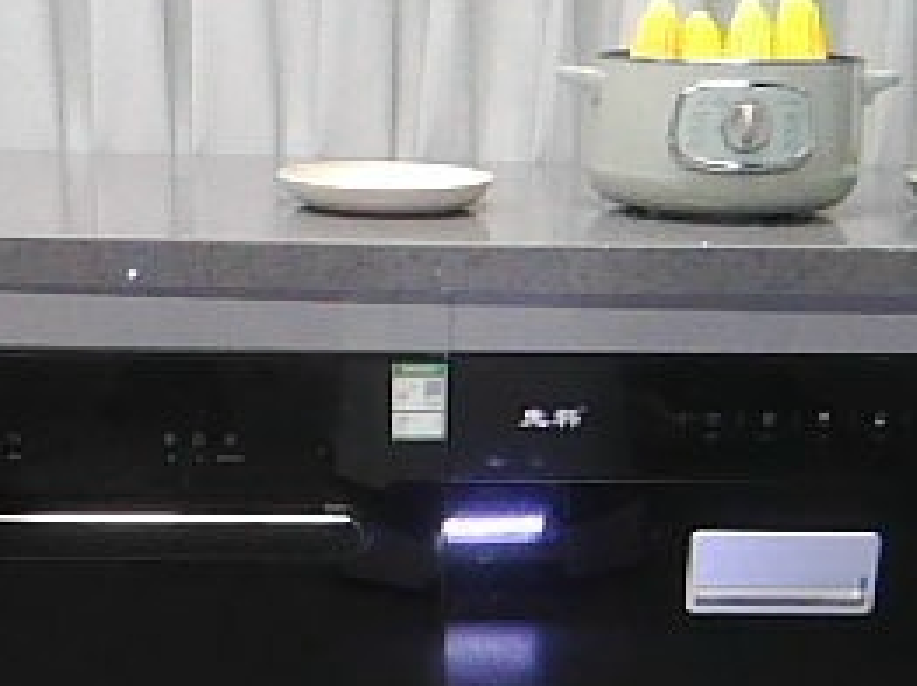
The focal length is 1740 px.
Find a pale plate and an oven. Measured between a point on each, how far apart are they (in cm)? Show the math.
Pale plate: at (379, 190), depth ~ 146.3 cm
Oven: at (50, 670), depth ~ 145.6 cm
Offset in the image plane ~ 48.7 cm
Depth offset = 146.3 - 145.6 = 0.7 cm
Distance = sqrt(offset in the image plane**2 + depth offset**2) = sqrt(48.7**2 + 0.7**2) = 48.7 cm
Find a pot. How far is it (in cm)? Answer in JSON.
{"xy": [740, 141], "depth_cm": 143.1}
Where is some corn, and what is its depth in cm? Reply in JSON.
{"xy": [743, 29], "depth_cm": 158.8}
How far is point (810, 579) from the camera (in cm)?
151.2
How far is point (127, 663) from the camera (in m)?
1.458
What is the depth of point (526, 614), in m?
1.466
